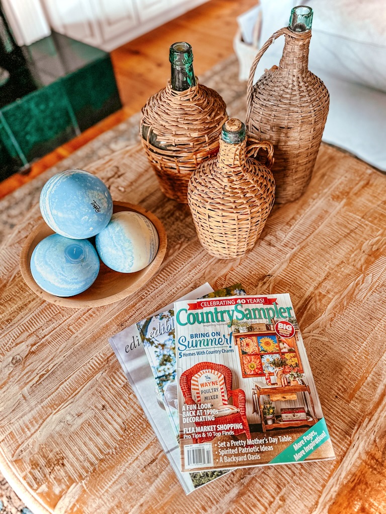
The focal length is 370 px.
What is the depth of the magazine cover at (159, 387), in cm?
62.8
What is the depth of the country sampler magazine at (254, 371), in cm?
60.7
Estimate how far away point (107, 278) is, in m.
0.730
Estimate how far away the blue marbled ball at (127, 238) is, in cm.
70.8
